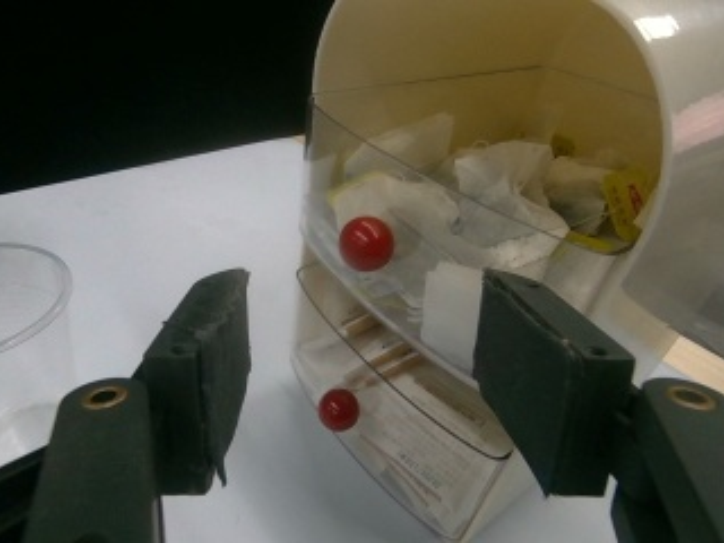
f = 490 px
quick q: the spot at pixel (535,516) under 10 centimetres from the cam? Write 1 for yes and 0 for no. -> 0
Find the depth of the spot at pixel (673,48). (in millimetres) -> Looks like 105 millimetres.
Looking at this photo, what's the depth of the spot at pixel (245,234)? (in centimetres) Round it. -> Around 40 centimetres.
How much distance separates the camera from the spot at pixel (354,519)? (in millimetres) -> That's 224 millimetres.
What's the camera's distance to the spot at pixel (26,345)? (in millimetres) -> The camera is 158 millimetres from the spot at pixel (26,345).
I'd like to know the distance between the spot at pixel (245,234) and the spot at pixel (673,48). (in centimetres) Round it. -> Estimated: 33 centimetres.
